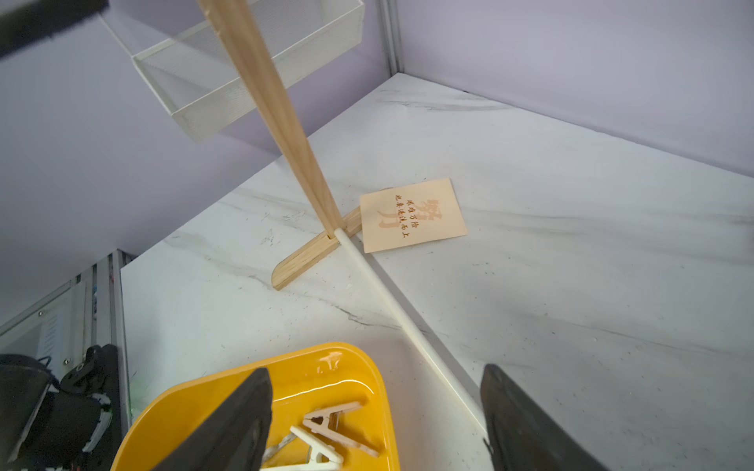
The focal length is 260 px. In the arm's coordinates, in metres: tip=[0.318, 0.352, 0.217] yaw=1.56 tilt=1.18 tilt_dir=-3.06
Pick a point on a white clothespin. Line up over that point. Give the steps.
White clothespin: pixel (320, 429)
Going straight down, the gripper lands at: (421, 436)
Error right in the picture ≈ -0.093 m
Error up in the picture ≈ 0.005 m
Picture right, in the arm's axes = (cos(yaw), sin(yaw)) = (cos(1.56), sin(1.56)) = (0.011, 1.000)
Picture up, in the arm's axes = (-sin(yaw), cos(yaw)) = (-1.000, 0.011)
Move = error right × picture right + error up × picture up = -0.093 × (0.011, 1.000) + 0.005 × (-1.000, 0.011) = (-0.006, -0.093) m
Target = tip + move = (0.318, 0.352) + (-0.006, -0.093) = (0.312, 0.259) m
Distance to move = √((-0.006)² + (-0.093)²) = 0.093 m
Already lined up (within 0.02 m)? 0.093 ≥ 0.02, so no
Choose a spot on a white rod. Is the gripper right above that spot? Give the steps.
White rod: pixel (412, 331)
Going straight down, the gripper lands at: (421, 436)
Error right in the picture ≈ 0.001 m
Error up in the picture ≈ 0.082 m
Picture right, in the arm's axes = (cos(yaw), sin(yaw)) = (cos(1.56), sin(1.56)) = (0.011, 1.000)
Picture up, in the arm's axes = (-sin(yaw), cos(yaw)) = (-1.000, 0.011)
Move = error right × picture right + error up × picture up = 0.001 × (0.011, 1.000) + 0.082 × (-1.000, 0.011) = (-0.082, 0.002) m
Target = tip + move = (0.318, 0.352) + (-0.082, 0.002) = (0.236, 0.354) m
Distance to move = √((-0.082)² + 0.002²) = 0.082 m
Lined up (within 0.02 m)? 0.082 ≥ 0.02, so no
